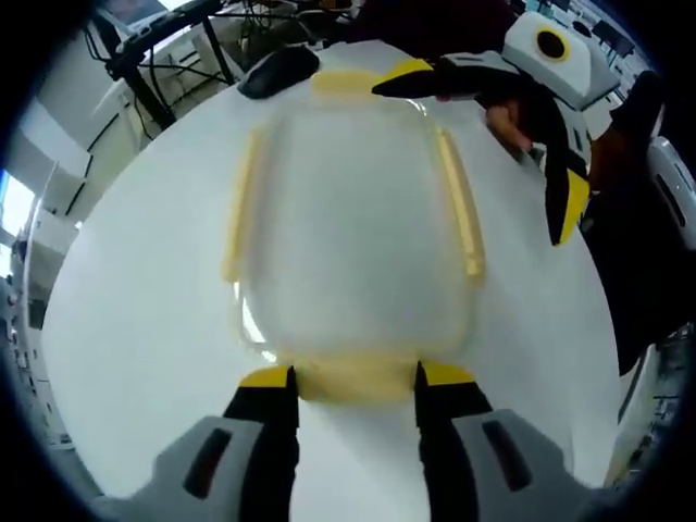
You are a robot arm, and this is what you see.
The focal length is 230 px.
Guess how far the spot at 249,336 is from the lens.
approximately 5.0 inches
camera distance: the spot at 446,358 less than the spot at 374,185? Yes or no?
yes
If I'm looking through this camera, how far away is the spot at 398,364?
approximately 4.2 inches
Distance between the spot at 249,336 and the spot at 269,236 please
approximately 2.6 inches
